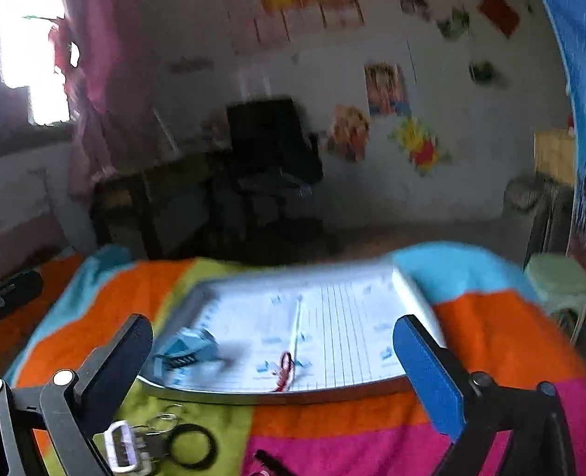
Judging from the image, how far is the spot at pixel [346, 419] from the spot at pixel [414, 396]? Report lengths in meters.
0.07 m

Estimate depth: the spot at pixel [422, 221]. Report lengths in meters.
1.96 m

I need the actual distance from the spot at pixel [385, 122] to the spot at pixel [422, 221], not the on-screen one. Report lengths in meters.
0.76 m

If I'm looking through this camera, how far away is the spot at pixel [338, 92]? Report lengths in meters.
1.74 m

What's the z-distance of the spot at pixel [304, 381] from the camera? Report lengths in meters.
0.28 m

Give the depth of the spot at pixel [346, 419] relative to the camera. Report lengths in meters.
0.24 m

